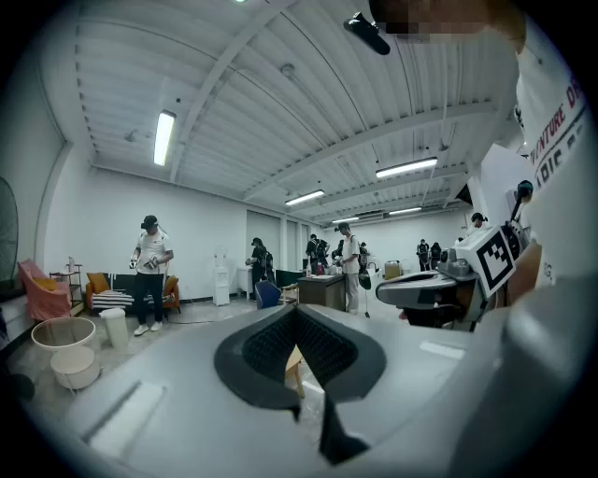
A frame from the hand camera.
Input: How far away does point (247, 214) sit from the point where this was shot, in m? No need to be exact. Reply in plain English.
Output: Somewhere near 4.4 meters.
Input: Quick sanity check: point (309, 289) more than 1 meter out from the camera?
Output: Yes
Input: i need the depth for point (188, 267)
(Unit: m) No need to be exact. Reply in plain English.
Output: Depth: 2.8 meters.
